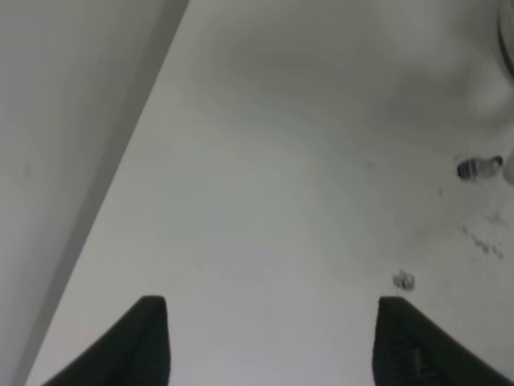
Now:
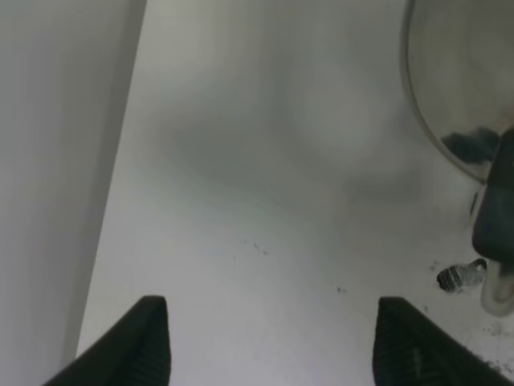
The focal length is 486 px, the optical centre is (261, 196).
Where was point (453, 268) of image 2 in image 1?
[473, 161]
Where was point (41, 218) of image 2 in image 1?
[103, 56]
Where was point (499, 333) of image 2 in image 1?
[496, 220]
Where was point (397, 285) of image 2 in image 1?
[421, 168]
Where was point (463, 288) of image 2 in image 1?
[477, 178]
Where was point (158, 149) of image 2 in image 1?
[229, 11]
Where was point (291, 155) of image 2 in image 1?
[356, 39]
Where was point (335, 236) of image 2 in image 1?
[377, 118]
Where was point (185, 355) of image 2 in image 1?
[215, 202]
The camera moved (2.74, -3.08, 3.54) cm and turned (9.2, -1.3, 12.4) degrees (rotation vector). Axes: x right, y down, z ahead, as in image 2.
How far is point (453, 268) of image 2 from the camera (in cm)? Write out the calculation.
In image 1: (473, 161)
Lens distortion: small
Without the rotation = (473, 161) rotated by (-9.2, 1.3, -12.4) degrees = (481, 192)
Disparity in y = 192 − 268 = -76 px
Pixels from centre = 192 − 196 = -4 px
Depth = (focal length × move down − pixels from centre × move ahead) / disparity = (486 × (-3.08) − (-4) × 3.54) / (-76) = (-1496.88 − (-14.16)) / (-76) = -1482.72 / (-76) = 19.5 cm
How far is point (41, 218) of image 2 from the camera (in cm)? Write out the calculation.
In image 1: (103, 56)
Lens distortion: small
Without the rotation = (103, 56) rotated by (-9.2, 1.3, -12.4) degrees = (102, 172)
Disparity in x = 102 − 41 = 61 px
Pixels from centre = 102 − 261 = -159 px
Depth = (focal length × move right − pixels from centre × move ahead) / disparity = (486 × 2.74 − (-159) × 3.54) / 61 = (1331.64 − (-562.86)) / 61 = 1894.5 / 61 = 31.1 cm
